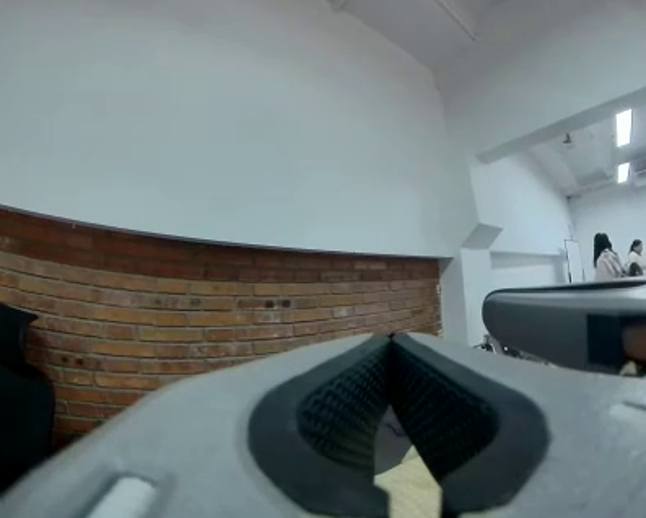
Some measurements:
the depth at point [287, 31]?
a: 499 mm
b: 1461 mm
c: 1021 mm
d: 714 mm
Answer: c: 1021 mm
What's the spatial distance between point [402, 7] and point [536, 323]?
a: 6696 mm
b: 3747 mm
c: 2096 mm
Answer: c: 2096 mm
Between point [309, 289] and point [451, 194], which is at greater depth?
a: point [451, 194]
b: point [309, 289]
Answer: a: point [451, 194]
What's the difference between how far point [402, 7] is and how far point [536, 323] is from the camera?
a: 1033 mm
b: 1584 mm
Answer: a: 1033 mm
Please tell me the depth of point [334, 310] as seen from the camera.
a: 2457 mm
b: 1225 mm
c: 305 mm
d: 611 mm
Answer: b: 1225 mm
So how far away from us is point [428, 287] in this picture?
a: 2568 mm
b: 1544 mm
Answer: b: 1544 mm
